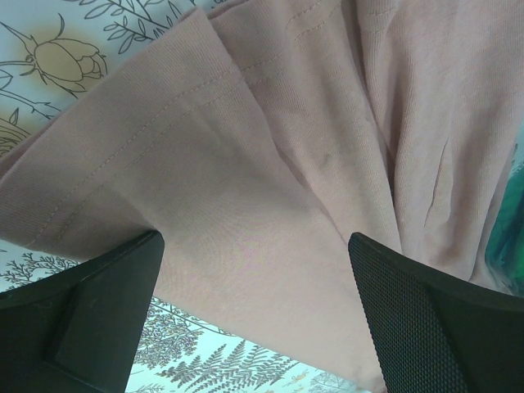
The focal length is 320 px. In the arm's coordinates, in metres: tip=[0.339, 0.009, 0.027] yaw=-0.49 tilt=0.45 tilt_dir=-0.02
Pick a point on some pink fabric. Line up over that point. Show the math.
Pink fabric: at (277, 128)
Where the gripper would land: (241, 218)
Offset right in the picture ≈ 0.017 m
Offset up in the picture ≈ 0.045 m
Picture right, in the arm's axes = (cos(yaw), sin(yaw)) = (cos(-0.49), sin(-0.49)) = (0.882, -0.471)
Picture up, in the arm's axes = (-sin(yaw), cos(yaw)) = (0.471, 0.882)
Move = offset right * picture right + offset up * picture up = 0.017 * (0.882, -0.471) + 0.045 * (0.471, 0.882) = (0.036, 0.032) m
Goal = tip + move = (0.339, 0.009) + (0.036, 0.032) = (0.375, 0.041) m
Distance to move = sqrt(0.036^2 + 0.032^2) = 0.048 m
Lined up before moving (within 0.02 m)? 0.048 >= 0.02, so no
